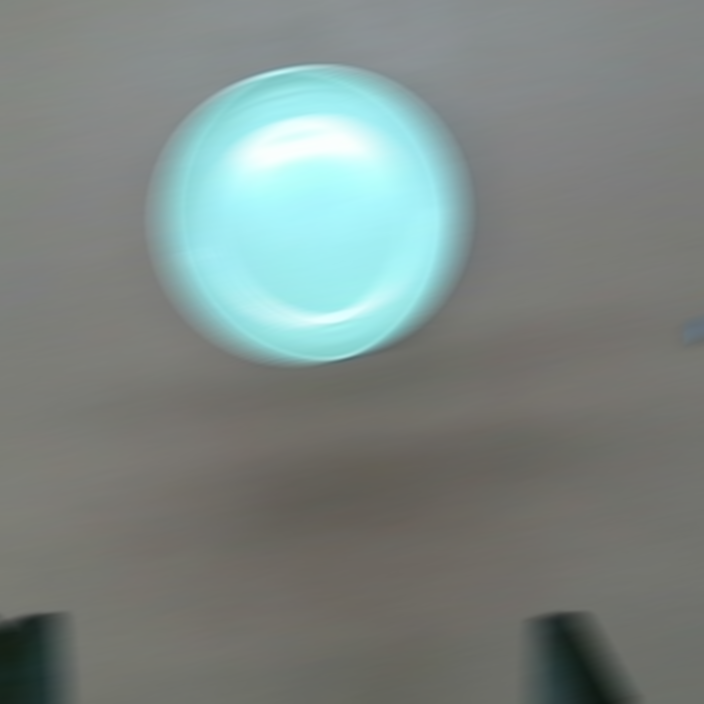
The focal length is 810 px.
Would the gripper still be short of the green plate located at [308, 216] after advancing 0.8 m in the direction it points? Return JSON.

{"value": false}

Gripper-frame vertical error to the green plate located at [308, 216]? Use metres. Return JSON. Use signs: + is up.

{"up_m": 0.103}

